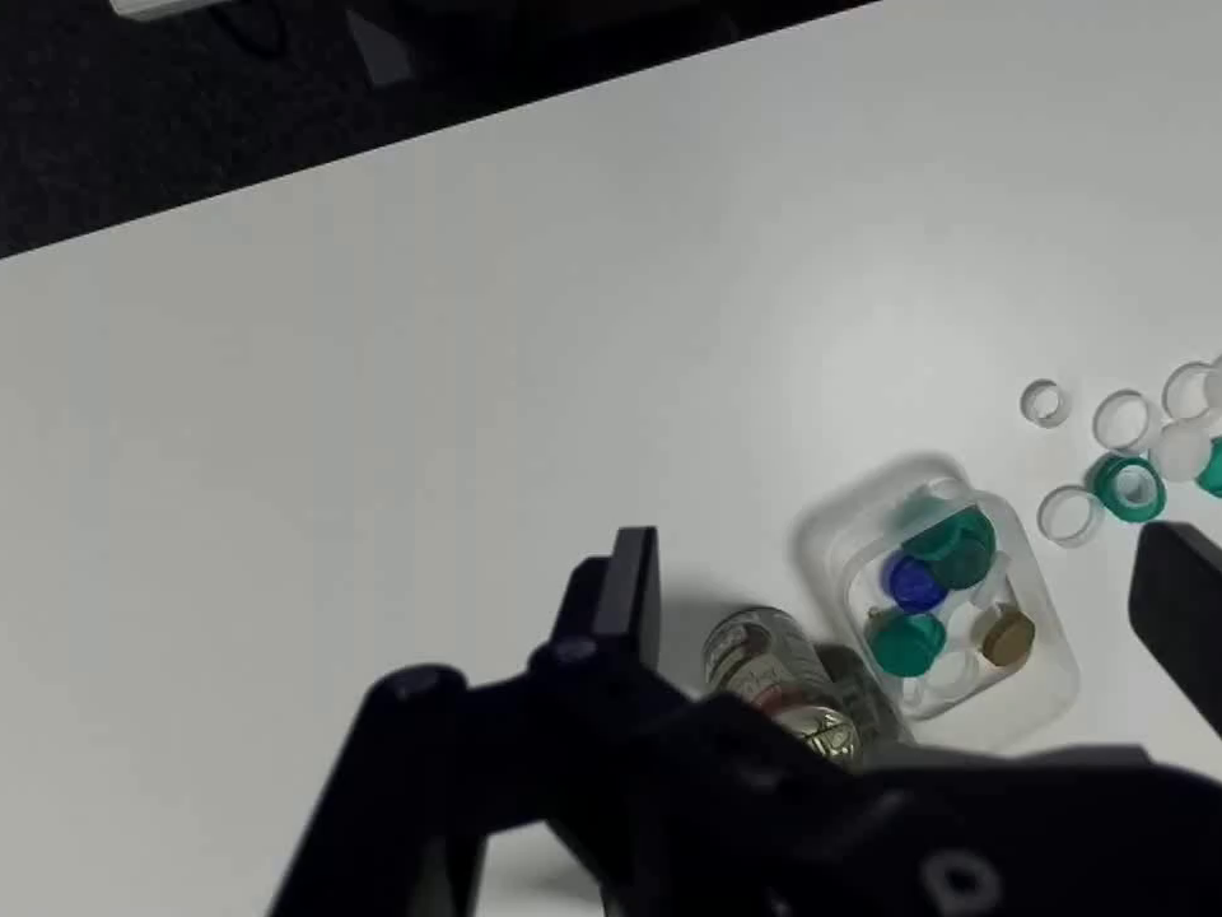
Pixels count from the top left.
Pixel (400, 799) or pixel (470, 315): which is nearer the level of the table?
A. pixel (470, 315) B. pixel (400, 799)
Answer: A. pixel (470, 315)
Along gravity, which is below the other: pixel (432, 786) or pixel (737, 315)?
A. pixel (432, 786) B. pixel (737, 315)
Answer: B. pixel (737, 315)
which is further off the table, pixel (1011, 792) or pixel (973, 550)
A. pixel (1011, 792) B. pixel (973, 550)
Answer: A. pixel (1011, 792)
